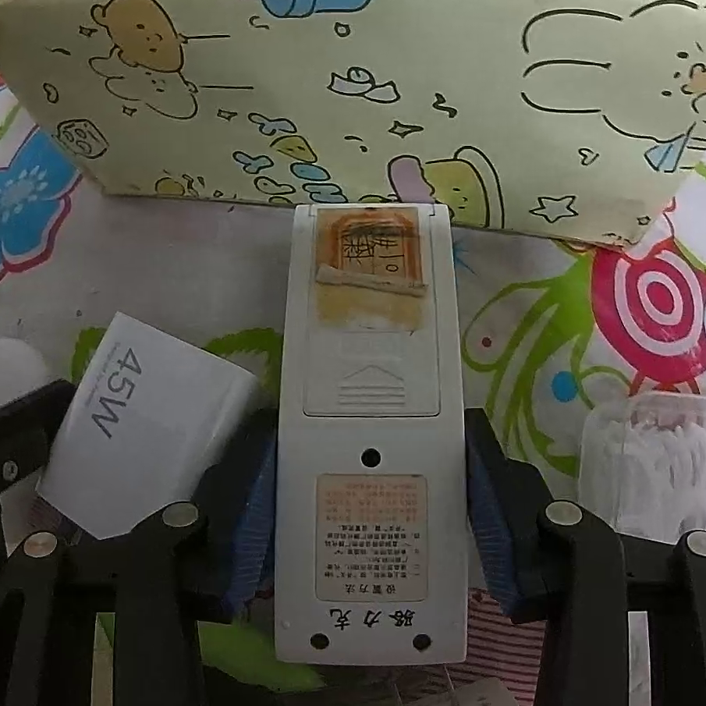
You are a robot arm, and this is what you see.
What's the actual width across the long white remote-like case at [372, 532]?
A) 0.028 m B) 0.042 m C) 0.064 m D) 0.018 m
B
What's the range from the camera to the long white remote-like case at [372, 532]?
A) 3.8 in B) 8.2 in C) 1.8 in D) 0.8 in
A
